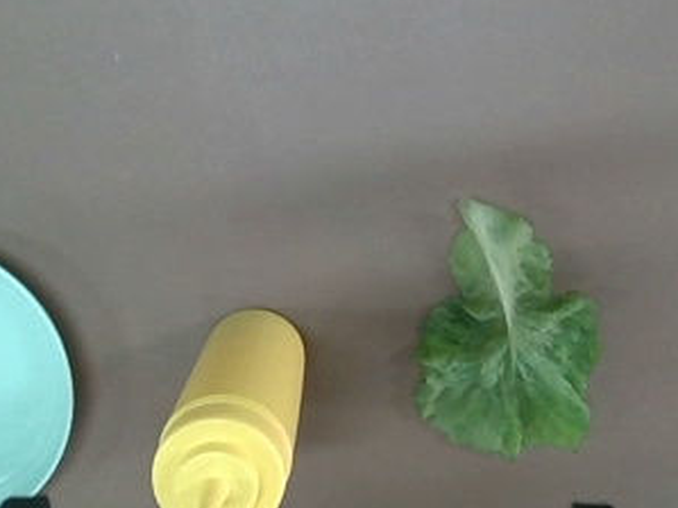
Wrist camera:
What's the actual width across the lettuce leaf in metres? 0.110
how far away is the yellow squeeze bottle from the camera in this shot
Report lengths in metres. 0.396
